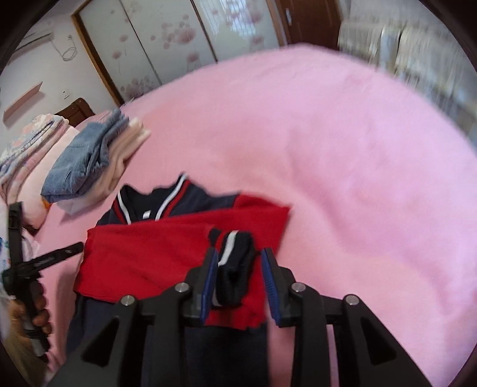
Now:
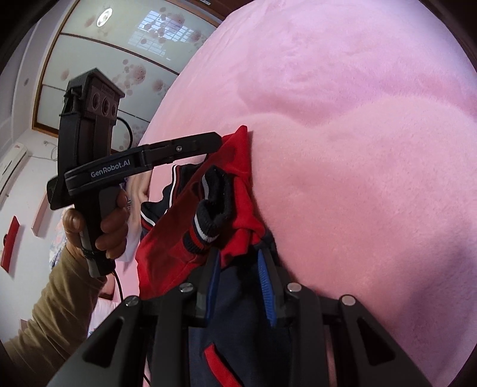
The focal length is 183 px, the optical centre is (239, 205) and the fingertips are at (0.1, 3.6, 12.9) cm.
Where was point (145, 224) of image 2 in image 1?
[117, 208]
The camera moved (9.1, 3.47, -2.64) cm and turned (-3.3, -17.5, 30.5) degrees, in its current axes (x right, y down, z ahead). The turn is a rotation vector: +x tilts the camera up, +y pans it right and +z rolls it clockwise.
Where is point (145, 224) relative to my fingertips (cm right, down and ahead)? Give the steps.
Match in image 1: (117, 208)
Lens distortion: significant, but it mostly cancels in the depth
With the camera's turn undone = (117, 208) rotated by (3.3, 17.5, -30.5) degrees = (197, 238)
Shift in x = 197 - 145 = 52 px
Pixels from centre = 197 - 239 = -42 px
Depth = (focal length * move right - pixels from centre * move ahead) / shift = (183 * 9.1 - (-42) * (-2.64)) / 52 = (1665.3 - 110.88) / 52 = 1554.42 / 52 = 29.9 cm
Right of the camera: about -17.1 cm
Down from the camera: about 3.5 cm
Offset = (right, down, depth) - fingertips = (-17.1, 3.5, 29.9) - (0.1, 3.6, 12.9) = (-17.2, -0.1, 17.0) cm
If I closed now, would that point be between the fingertips? no
